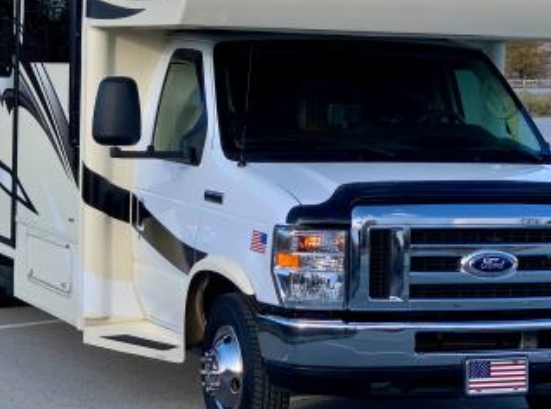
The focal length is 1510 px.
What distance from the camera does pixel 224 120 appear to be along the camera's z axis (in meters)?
7.86

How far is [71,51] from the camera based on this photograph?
875 cm

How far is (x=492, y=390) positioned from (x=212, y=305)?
1.55 metres

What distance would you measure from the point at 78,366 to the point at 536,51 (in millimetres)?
45562

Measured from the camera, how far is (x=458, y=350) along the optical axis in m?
7.02

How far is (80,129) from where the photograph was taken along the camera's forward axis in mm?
8700

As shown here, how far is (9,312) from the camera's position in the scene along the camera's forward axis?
11.5 meters

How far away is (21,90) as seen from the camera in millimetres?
9694

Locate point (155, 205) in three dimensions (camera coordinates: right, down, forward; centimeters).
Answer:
(-66, 0, 831)

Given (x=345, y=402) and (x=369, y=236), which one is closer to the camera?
(x=369, y=236)

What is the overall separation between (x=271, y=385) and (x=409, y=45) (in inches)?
92.0

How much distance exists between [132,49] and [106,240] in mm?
1100

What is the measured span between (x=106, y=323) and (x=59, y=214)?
31.6 inches

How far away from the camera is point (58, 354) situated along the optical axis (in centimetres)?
991

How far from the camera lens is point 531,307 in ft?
23.5

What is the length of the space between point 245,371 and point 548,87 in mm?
73157

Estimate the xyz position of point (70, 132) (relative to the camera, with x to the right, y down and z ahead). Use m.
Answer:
(-1.20, -0.42, 8.83)

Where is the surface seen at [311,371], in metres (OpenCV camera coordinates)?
(0.16, 0.76, 6.90)

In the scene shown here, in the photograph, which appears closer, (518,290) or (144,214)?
(518,290)

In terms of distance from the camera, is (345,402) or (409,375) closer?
(409,375)

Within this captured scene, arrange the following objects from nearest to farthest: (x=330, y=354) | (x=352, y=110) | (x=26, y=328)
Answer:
(x=330, y=354) < (x=352, y=110) < (x=26, y=328)

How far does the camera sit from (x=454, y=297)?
7051 mm

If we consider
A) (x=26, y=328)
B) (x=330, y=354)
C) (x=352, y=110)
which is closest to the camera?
(x=330, y=354)
